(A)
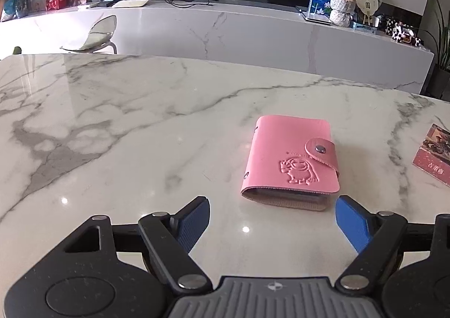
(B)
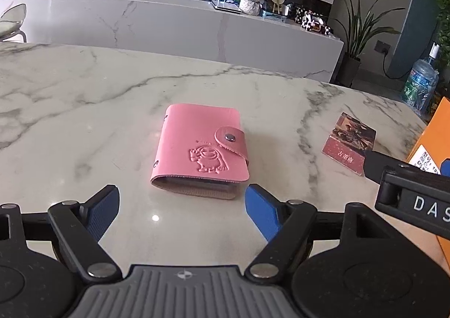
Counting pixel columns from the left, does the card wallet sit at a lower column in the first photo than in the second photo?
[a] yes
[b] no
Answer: b
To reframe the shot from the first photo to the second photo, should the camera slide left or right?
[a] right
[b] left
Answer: a
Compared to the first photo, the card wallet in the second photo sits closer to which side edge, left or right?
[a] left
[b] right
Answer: a
